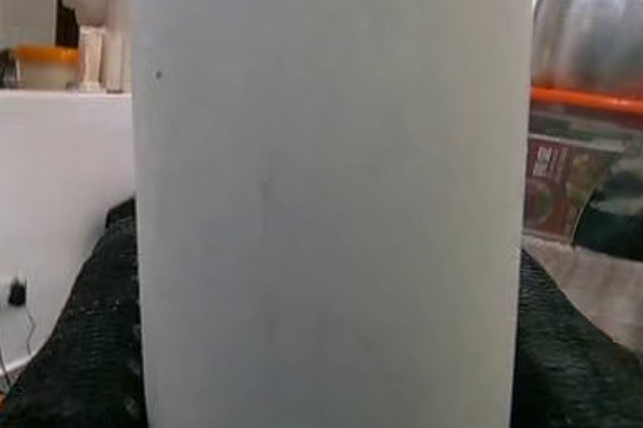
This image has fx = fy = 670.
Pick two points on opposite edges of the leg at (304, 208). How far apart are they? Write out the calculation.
Real span ≈ 3.4 cm
Edge pixels: (137, 208), (521, 208)
Span in pixels = 521 - 137 = 384 px
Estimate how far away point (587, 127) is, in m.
1.069
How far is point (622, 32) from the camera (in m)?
1.069
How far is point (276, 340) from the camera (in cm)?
5.3
